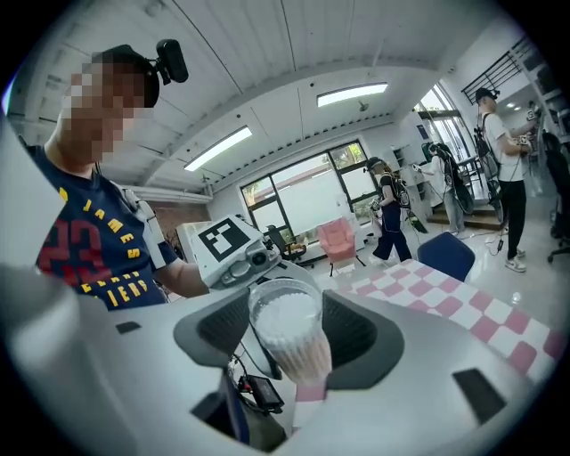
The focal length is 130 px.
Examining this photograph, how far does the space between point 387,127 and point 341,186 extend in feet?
7.031

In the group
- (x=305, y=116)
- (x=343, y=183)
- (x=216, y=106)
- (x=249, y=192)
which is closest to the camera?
(x=216, y=106)

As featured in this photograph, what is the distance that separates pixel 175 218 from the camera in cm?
259.9

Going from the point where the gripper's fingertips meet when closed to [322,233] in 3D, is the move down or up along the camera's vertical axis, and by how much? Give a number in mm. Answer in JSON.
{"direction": "down", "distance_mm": 139}

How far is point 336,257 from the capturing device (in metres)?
2.182

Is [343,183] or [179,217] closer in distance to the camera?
[179,217]

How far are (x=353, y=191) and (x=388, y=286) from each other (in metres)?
3.320

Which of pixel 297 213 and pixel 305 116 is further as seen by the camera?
pixel 297 213

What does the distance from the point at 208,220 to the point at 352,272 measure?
3843 mm

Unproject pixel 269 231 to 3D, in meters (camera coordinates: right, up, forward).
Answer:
(-0.354, -0.151, 2.995)

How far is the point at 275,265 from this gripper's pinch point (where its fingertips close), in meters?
0.071

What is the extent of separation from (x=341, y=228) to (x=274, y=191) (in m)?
2.022

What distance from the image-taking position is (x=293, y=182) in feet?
11.551

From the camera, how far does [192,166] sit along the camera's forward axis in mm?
1781

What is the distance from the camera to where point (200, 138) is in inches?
67.70

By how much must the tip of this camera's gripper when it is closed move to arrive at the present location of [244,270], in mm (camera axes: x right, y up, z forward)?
(-43, -3, 48)

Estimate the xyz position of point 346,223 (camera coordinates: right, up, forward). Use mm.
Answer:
(1199, 8, 2472)

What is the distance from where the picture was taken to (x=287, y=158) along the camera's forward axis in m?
3.268

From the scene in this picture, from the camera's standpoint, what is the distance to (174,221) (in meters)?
2.536

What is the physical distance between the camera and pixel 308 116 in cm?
215.2

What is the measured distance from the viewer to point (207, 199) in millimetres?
3301

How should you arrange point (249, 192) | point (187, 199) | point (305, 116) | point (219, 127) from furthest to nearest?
point (249, 192) > point (187, 199) > point (305, 116) > point (219, 127)

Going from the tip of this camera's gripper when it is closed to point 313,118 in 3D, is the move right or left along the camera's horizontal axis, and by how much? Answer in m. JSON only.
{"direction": "right", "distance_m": 0.583}

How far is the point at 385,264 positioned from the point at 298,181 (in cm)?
276.1

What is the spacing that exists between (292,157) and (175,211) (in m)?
3.178

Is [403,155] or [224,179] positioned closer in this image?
[403,155]

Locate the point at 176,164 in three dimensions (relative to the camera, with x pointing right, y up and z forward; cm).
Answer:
(-201.9, 112.1, 197.5)
